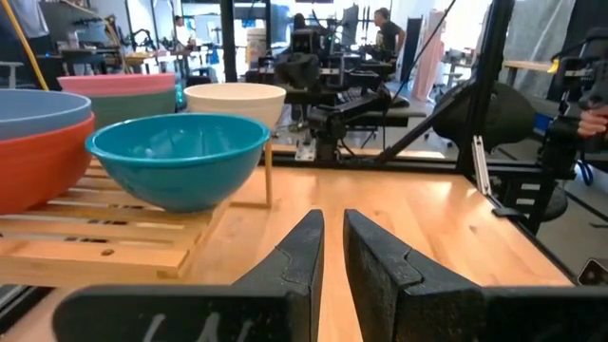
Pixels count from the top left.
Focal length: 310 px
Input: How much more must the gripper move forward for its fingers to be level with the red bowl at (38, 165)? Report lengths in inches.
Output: About 5.0 inches, forward only.
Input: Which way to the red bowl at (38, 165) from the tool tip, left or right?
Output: That's left.
